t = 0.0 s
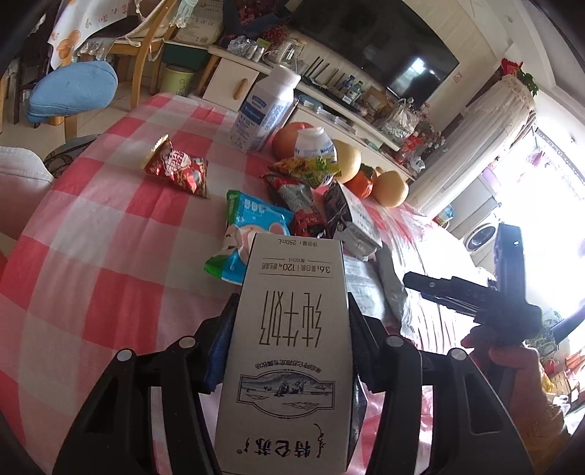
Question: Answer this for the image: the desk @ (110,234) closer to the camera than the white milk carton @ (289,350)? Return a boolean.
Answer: false

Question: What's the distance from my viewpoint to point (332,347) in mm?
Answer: 88 millimetres

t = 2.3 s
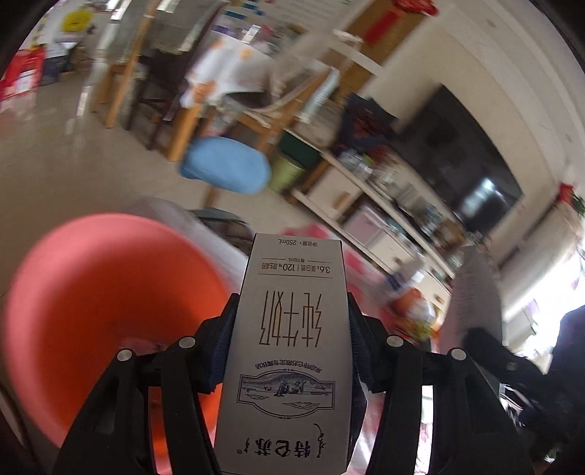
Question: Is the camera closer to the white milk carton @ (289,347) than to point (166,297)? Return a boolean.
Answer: true

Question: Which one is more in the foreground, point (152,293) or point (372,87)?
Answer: point (152,293)

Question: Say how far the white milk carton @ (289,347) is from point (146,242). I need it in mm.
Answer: 188 millimetres

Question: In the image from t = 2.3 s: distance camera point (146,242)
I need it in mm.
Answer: 195 millimetres

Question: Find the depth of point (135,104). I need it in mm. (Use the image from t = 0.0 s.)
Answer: 833 millimetres

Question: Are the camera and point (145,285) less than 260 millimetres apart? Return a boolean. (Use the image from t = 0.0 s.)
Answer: true

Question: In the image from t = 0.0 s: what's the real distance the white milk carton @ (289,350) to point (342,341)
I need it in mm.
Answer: 23 millimetres

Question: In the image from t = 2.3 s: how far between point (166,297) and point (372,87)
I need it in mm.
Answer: 1749 millimetres

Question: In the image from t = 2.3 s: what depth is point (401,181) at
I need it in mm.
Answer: 1550 millimetres

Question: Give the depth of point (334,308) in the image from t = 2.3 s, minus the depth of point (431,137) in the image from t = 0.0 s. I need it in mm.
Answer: -1382 millimetres

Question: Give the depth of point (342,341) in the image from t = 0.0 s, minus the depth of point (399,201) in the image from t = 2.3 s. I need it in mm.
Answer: -1541 millimetres

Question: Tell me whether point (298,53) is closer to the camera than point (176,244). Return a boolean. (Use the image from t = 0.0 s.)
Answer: false

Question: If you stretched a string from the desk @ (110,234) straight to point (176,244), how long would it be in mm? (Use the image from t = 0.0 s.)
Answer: 60 millimetres

